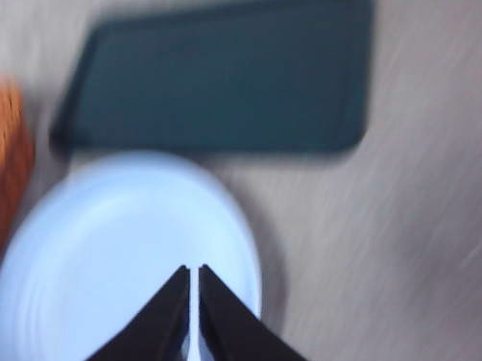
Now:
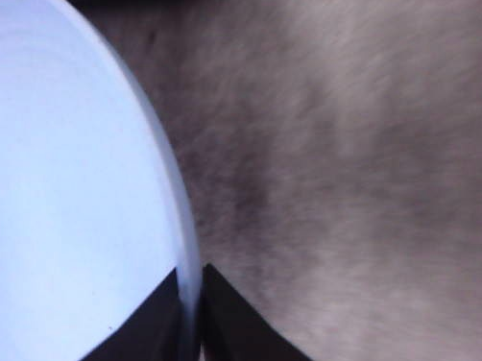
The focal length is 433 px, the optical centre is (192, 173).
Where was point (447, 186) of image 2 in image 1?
[410, 279]
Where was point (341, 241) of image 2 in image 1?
[347, 310]
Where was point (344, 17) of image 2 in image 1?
[350, 181]
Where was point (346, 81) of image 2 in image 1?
[351, 214]
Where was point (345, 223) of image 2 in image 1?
[349, 298]
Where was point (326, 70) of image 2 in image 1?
[340, 207]
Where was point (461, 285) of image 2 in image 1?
[420, 340]
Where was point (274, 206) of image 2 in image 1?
[304, 285]
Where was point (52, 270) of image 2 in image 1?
hidden
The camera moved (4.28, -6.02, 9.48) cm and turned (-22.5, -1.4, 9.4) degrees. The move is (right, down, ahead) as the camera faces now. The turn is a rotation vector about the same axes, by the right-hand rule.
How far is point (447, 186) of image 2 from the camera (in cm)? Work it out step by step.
Match in image 1: (410, 279)
Lens distortion: small
Without the rotation = (410, 279) rotated by (22.5, 1.4, -9.4) degrees = (424, 69)
Disparity in y = 69 − 186 = -117 px
Pixels from centre = 69 − 173 = -104 px
Depth = (focal length × move down − pixels from centre × move ahead) ÷ disparity = (433 × (-6.02) − (-104) × 9.48) ÷ (-117) = (-2606.66 − (-985.92)) ÷ (-117) = -1620.74 ÷ (-117) = 13.9 cm
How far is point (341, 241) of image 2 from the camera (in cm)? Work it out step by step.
Match in image 1: (347, 310)
Lens distortion: small
Without the rotation = (347, 310) rotated by (22.5, 1.4, -9.4) degrees = (360, 110)
Disparity in y = 110 − 241 = -131 px
Pixels from centre = 110 − 173 = -63 px
Depth = (focal length × move down − pixels from centre × move ahead) ÷ disparity = (433 × (-6.02) − (-63) × 9.48) ÷ (-131) = (-2606.66 − (-597.24)) ÷ (-131) = -2009.42 ÷ (-131) = 15.3 cm
